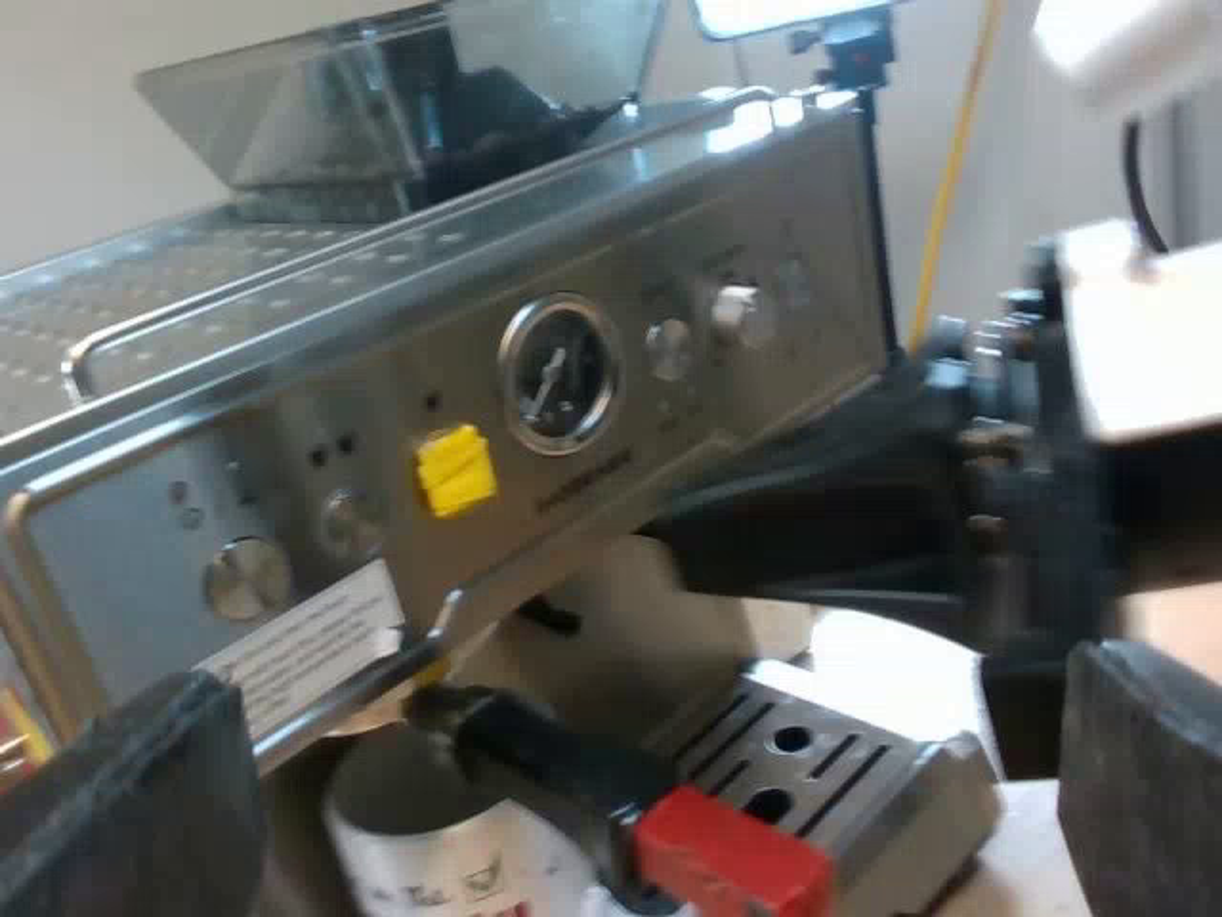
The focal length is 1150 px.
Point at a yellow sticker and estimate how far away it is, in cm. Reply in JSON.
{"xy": [453, 470], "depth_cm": 30.0}
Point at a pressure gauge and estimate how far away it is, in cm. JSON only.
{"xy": [558, 373], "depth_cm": 32.4}
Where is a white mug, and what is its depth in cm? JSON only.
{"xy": [426, 849], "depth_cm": 36.7}
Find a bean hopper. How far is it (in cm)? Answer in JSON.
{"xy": [409, 86], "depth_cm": 34.6}
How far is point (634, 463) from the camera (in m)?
0.35
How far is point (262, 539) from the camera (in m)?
0.27
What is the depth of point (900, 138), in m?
1.31
